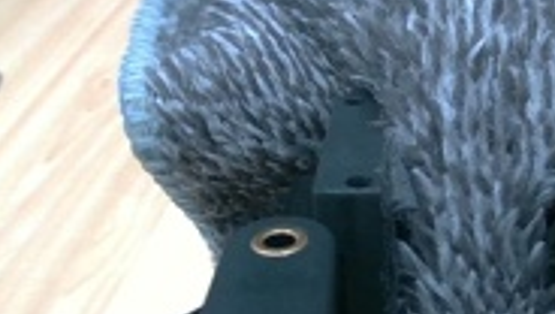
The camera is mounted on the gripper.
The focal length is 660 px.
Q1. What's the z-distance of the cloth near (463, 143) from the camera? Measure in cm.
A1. It's 8.8 cm away.

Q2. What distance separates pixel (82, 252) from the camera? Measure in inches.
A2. The camera is 12.4 in from pixel (82, 252).

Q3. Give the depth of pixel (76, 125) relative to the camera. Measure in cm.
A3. It's 38.8 cm away.

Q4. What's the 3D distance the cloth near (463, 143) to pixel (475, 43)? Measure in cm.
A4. 1.5 cm or so.

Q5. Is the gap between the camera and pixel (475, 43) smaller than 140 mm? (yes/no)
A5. yes

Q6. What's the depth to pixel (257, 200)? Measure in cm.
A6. 11.2 cm or so.

